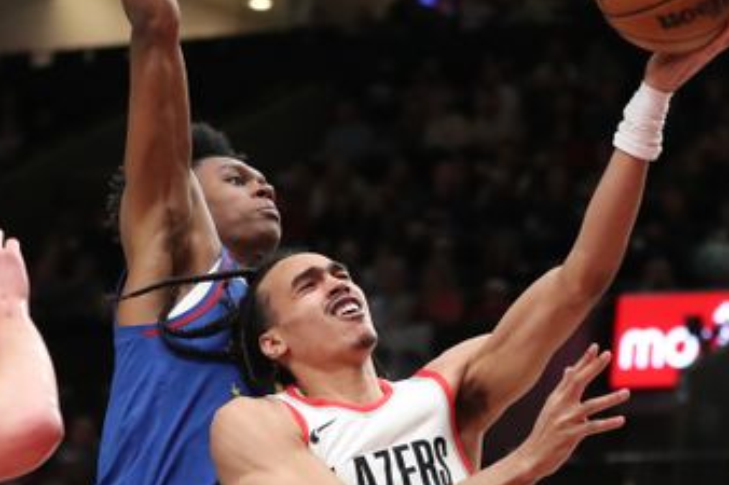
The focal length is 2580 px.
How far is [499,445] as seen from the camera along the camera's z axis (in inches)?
552

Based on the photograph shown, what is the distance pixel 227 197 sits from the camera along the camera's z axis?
5.17 m

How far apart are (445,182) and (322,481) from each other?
1372cm

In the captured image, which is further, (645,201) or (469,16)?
(469,16)

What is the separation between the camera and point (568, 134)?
18195mm

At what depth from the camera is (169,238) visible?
4.88m

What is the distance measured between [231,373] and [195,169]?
544mm

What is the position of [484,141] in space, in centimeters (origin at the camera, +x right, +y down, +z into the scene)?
(87, -74, 1885)

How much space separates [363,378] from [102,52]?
1860 centimetres

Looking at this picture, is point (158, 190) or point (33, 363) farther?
point (158, 190)

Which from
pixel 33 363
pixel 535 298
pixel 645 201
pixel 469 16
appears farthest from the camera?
pixel 469 16

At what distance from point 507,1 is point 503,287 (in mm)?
7620

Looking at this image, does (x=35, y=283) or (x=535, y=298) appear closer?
(x=535, y=298)

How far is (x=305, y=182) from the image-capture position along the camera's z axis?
18.9m

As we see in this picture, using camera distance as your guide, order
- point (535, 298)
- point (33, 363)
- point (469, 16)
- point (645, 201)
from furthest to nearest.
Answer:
point (469, 16)
point (645, 201)
point (535, 298)
point (33, 363)

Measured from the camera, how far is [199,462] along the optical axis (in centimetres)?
476

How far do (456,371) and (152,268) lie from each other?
2.07 feet

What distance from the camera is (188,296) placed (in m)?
4.91

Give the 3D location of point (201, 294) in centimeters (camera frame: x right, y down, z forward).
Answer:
(-31, 10, 491)

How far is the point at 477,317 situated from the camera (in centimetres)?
1544

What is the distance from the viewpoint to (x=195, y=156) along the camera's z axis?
5.33m

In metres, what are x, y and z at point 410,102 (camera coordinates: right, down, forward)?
(0.36, -1.08, 19.80)

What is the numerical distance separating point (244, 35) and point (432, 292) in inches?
263
